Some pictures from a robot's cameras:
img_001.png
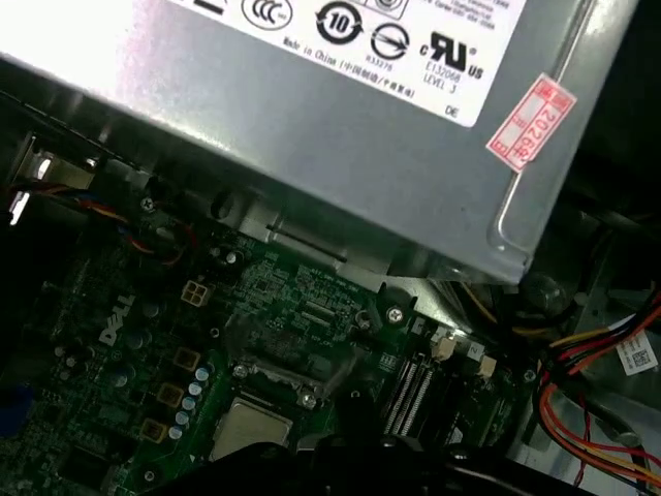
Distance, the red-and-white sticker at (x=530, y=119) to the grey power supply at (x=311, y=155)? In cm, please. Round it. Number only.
3
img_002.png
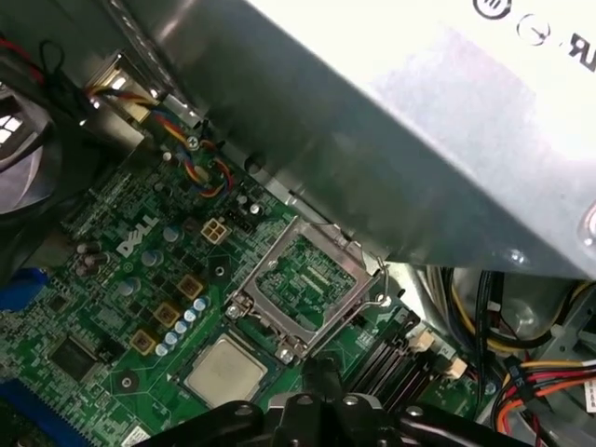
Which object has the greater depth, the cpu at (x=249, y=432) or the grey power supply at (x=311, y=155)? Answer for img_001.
cpu
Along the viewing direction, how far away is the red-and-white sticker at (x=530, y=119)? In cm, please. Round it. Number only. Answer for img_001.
6
